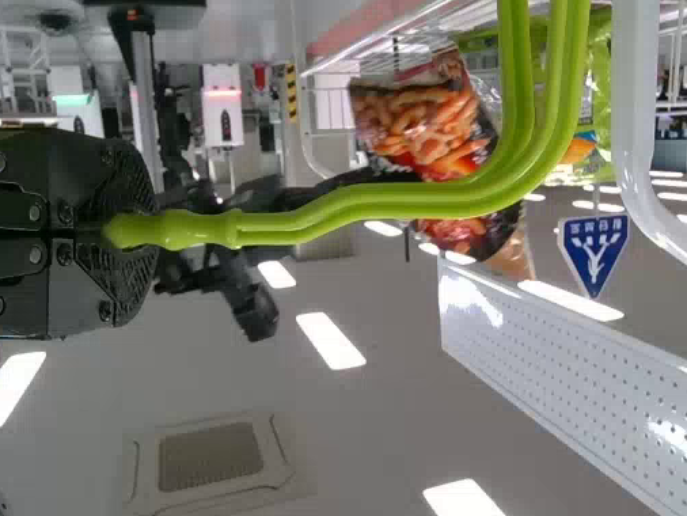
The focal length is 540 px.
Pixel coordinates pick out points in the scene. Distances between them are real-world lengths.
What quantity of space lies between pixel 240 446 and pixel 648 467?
102.20 inches

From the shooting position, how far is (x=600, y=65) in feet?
1.72

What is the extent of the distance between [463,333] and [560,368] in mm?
254

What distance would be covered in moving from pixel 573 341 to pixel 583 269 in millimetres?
2641

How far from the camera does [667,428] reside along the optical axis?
22.93 inches

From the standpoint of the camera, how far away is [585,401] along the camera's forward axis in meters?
0.70

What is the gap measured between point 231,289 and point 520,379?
20.36 inches

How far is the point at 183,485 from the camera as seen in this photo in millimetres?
2643

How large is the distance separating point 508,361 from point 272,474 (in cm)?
212.2

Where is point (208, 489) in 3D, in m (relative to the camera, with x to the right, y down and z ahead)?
(-0.649, 1.112, 2.598)

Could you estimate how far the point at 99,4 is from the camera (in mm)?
2457

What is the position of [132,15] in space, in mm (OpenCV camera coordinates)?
(-1069, -1229, 2618)

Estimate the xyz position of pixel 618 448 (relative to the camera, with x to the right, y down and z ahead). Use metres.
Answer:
(0.336, 0.233, 0.662)

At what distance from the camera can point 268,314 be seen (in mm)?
557

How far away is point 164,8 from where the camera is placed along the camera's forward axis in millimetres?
2591

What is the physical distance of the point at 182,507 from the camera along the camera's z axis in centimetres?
249.9

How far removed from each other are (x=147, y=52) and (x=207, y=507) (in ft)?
7.59

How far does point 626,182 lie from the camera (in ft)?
0.93

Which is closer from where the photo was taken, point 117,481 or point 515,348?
point 515,348
